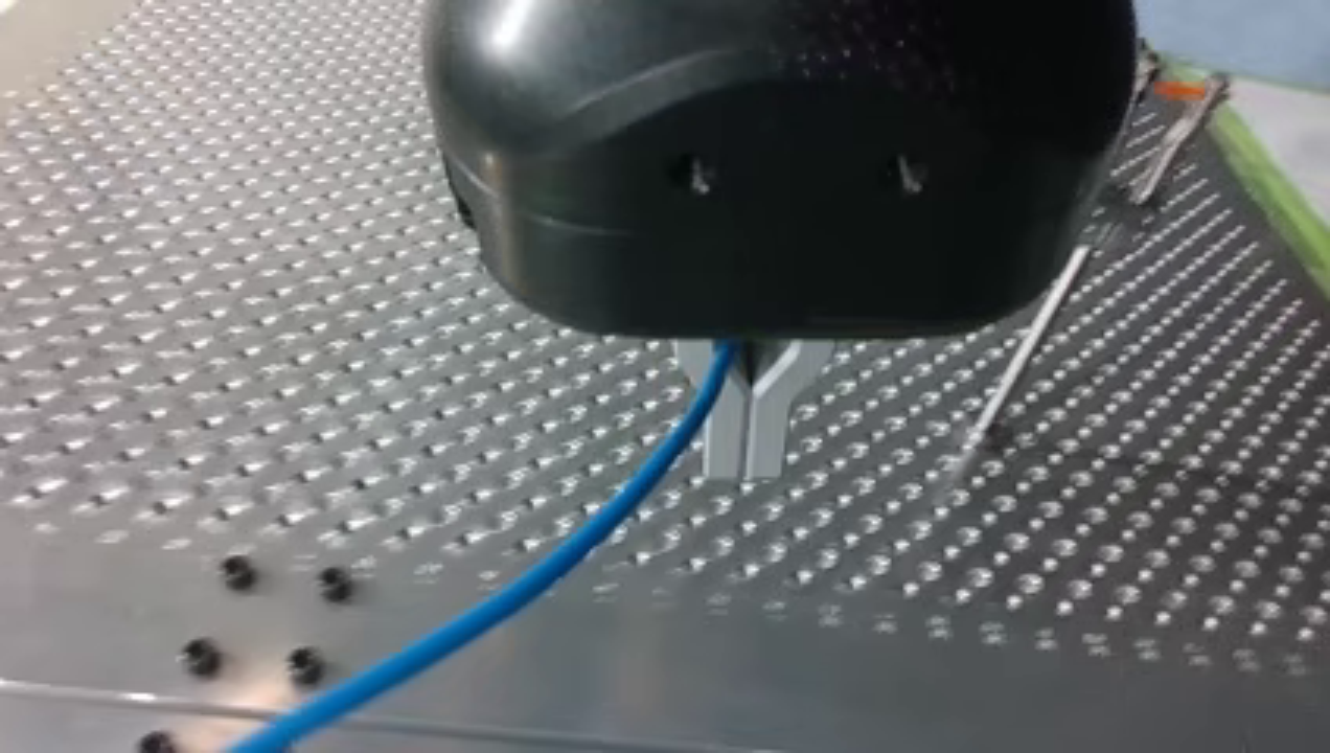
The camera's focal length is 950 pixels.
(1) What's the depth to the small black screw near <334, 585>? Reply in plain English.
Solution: Measured from the camera, the small black screw near <334, 585> is 12.1 in away.
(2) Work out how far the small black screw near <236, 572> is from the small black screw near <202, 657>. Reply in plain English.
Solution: The small black screw near <236, 572> and the small black screw near <202, 657> are 1.3 in apart.
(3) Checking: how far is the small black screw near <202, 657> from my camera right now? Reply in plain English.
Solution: Along the camera's viewing axis, the small black screw near <202, 657> is 11.1 in out.
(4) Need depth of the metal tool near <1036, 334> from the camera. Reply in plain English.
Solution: The metal tool near <1036, 334> lies at roughly 15.0 in from the camera.
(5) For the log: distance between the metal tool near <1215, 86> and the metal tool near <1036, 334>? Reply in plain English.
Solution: The distance from the metal tool near <1215, 86> to the metal tool near <1036, 334> is 4.2 in.
